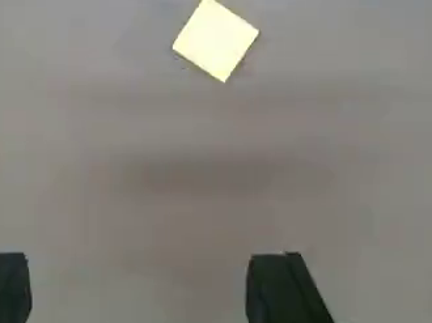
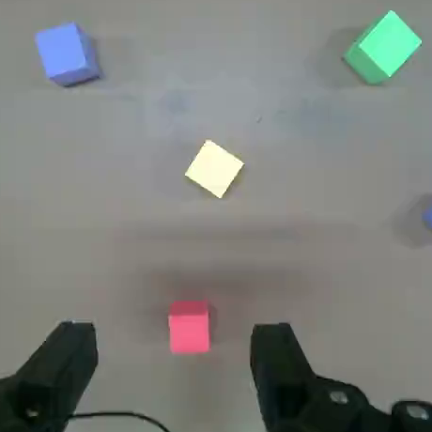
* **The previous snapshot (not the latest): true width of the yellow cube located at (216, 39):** 6.4 cm.
